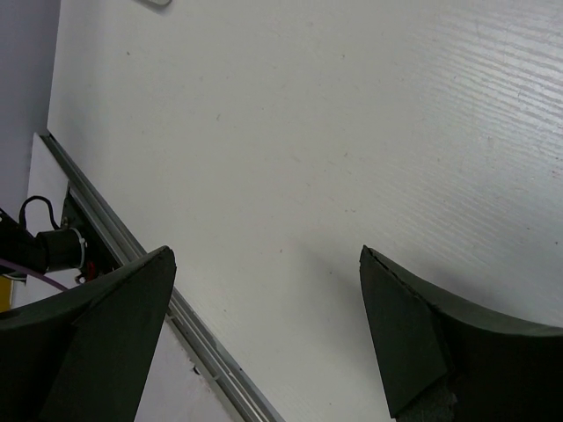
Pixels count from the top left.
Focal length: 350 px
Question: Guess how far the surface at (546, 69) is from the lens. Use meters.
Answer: 0.173 meters

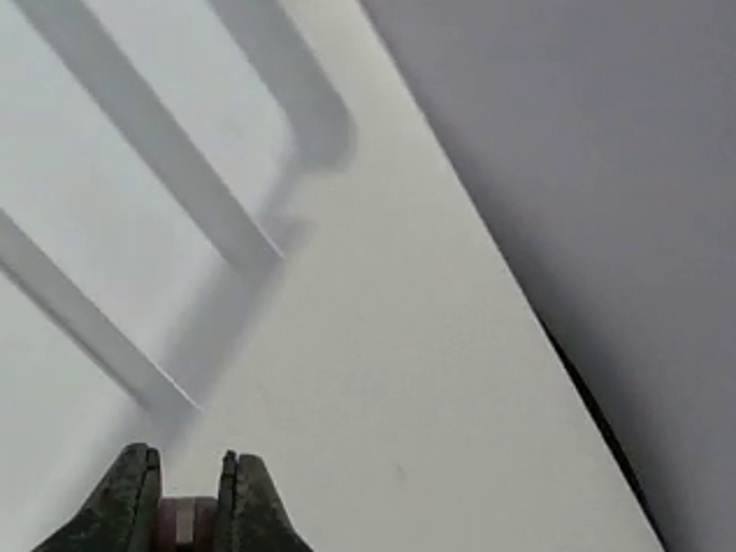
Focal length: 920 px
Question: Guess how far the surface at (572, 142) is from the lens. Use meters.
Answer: 0.538 meters

